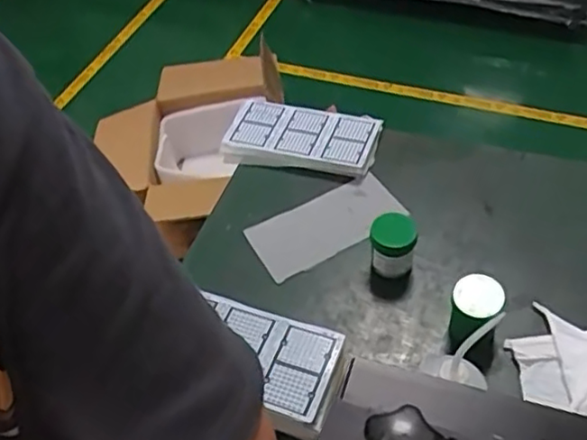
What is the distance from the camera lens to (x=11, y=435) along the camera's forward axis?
0.854 ft

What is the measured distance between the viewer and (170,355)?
0.867 ft

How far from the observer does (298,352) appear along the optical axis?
78.0cm

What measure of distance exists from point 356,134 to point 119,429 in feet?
2.901

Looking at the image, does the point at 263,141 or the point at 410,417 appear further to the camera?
the point at 263,141

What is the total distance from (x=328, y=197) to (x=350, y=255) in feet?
0.490

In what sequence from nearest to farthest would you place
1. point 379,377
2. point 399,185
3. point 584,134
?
point 379,377, point 399,185, point 584,134

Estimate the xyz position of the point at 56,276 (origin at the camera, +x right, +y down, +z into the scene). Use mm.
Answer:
(-84, 20, 227)

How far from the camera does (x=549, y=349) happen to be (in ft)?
2.666

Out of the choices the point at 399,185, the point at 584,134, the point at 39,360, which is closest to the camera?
the point at 39,360

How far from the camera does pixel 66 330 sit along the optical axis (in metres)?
0.231

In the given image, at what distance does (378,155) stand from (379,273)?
0.249 meters

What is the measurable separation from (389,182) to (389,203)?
0.129ft

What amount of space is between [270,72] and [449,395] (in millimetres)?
1191

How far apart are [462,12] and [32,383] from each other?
2.813 m

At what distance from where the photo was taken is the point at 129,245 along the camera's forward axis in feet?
0.866

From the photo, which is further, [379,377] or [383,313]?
[383,313]

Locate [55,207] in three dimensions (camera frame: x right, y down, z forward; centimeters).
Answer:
(-8.6, -0.4, 23.0)

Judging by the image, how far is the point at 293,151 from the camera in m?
1.082

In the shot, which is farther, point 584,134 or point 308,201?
point 584,134

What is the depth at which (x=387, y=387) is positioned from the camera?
1.181 ft

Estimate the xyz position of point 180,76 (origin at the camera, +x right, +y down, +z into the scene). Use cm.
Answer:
(-30.7, -39.2, 173.9)

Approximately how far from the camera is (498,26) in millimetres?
2602
